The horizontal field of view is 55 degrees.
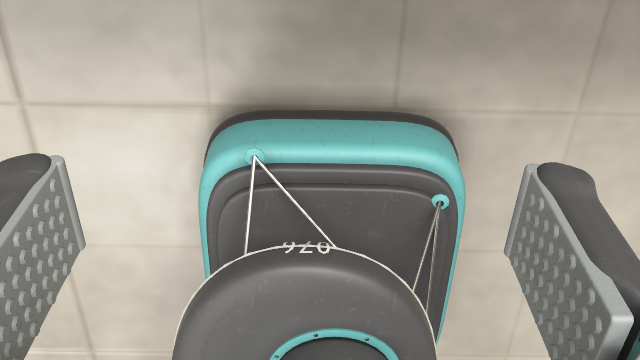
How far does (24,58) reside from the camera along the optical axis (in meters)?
0.94

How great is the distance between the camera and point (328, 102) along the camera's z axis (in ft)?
3.24

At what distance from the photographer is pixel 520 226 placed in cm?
13.1

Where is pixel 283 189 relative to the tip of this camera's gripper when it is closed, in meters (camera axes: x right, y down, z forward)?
(-0.044, 0.008, 0.694)

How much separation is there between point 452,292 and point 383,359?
0.51 metres

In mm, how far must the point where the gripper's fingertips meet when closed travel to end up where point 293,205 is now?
745

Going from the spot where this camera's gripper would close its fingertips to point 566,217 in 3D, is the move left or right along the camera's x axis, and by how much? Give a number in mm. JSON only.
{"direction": "right", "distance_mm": 51}

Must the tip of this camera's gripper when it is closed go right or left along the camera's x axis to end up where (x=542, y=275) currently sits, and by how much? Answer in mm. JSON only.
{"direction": "right", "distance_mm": 49}

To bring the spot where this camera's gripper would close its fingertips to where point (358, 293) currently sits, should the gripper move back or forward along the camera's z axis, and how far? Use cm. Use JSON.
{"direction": "forward", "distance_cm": 58.2}

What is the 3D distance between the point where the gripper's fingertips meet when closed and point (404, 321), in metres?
0.64

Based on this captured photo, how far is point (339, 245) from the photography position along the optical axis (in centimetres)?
92.3

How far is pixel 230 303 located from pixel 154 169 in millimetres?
414

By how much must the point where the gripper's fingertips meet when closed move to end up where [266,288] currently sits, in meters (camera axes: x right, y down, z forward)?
(-0.057, 0.121, 0.577)

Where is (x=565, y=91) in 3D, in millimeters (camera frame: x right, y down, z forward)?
(391, -141, 978)

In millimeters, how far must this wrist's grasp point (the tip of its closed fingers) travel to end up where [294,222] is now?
764

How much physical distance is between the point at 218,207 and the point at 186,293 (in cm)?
39.4

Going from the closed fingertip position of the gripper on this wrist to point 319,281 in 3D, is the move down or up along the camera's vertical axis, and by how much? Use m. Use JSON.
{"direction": "down", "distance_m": 0.112}

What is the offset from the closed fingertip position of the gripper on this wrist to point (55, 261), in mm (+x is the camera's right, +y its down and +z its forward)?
(-48, 11, -12)

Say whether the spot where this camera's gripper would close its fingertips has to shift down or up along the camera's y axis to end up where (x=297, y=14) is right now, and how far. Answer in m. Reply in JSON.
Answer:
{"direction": "up", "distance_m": 0.249}

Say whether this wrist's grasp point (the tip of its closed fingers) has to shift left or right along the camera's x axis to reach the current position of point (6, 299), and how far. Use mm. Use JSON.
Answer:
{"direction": "left", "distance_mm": 49}
